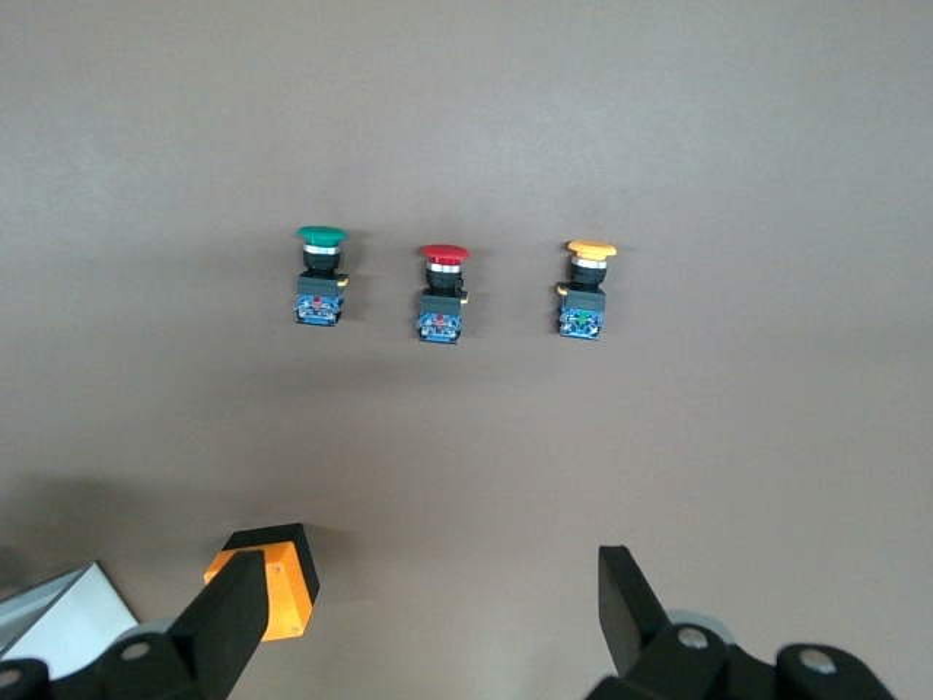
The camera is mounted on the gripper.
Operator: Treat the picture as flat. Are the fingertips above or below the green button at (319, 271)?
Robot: below
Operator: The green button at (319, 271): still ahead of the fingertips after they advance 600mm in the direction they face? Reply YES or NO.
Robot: NO
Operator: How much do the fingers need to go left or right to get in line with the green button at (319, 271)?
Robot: left by 108mm
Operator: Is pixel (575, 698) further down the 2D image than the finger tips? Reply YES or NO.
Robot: YES
